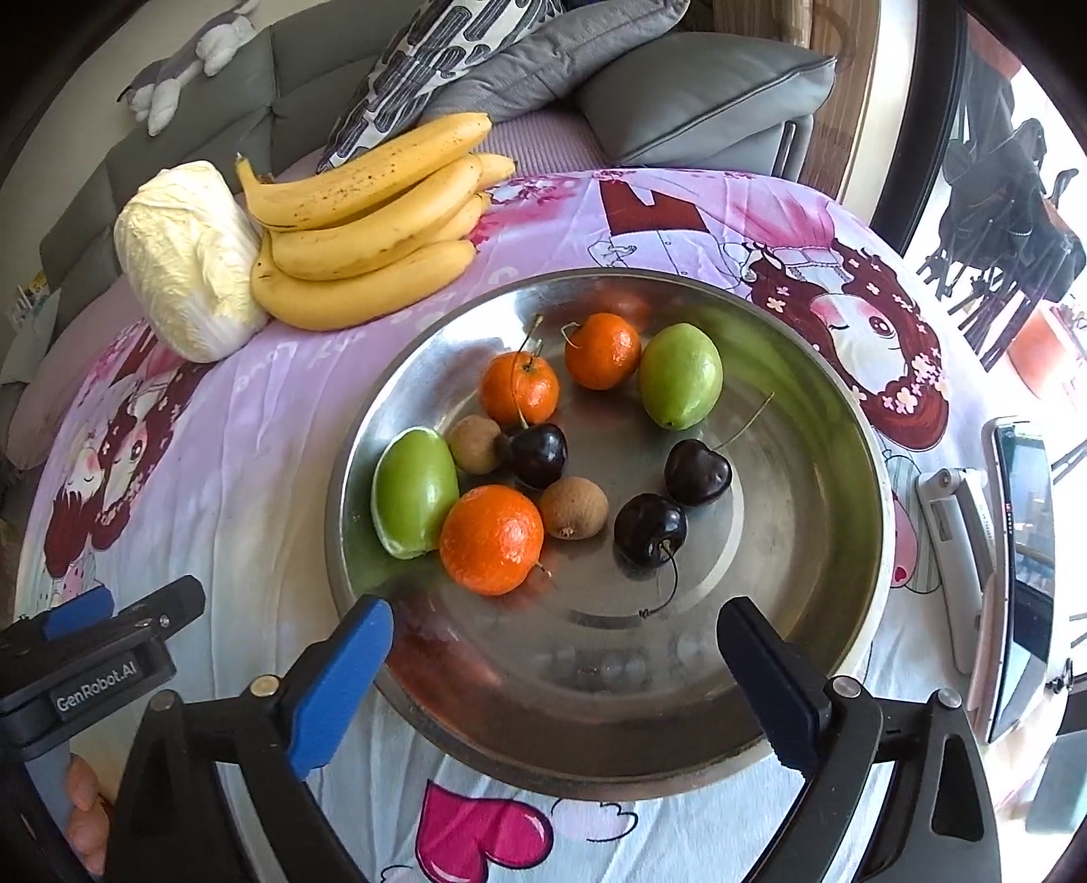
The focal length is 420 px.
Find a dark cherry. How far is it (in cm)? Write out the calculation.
Position in the image: (696, 473)
Edge pixels: (668, 457), (723, 494)
Span in the image = sqrt((723 - 668)^2 + (494 - 457)^2) = 66 px
Physical span ≈ 2.7 cm
Depth = focal length * physical span / span in the image = 420 * 2.7 / 66 = 17.2 cm
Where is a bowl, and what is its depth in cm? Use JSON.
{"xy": [549, 688], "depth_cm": 14.6}
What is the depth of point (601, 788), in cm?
10.2
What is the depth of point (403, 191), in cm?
22.7
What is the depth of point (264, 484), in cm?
20.0
